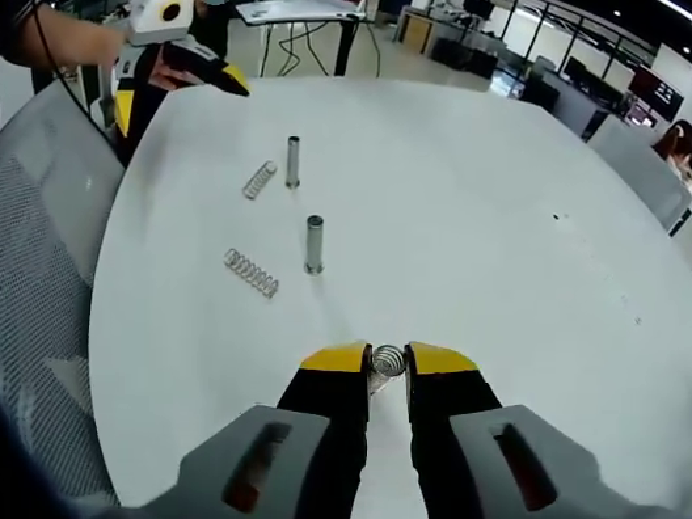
<question>In terms of depth, which comes first from the camera: pixel [174, 118] or the bare pins located at [295, 161]? Answer in JSON.</question>
<answer>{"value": "bare pins located at [295, 161]"}</answer>
<question>State how much farther from the camera pixel [463, 139] is than pixel [266, 180]. (in inches) Roughly is fine. Answer in JSON.</question>
<answer>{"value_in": 7}</answer>
<question>Depth estimate for pixel [425, 29], please. (in inches) Roughly is fine. Answer in JSON.</question>
<answer>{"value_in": 124}</answer>
<question>Which is the more faraway one, pixel [298, 205] or pixel [482, 319]? Answer in JSON.</question>
<answer>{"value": "pixel [298, 205]"}</answer>
<question>Taking 20 in as the threshold, is pixel [598, 312] beyond it from the camera? Answer in JSON.</question>
<answer>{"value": false}</answer>
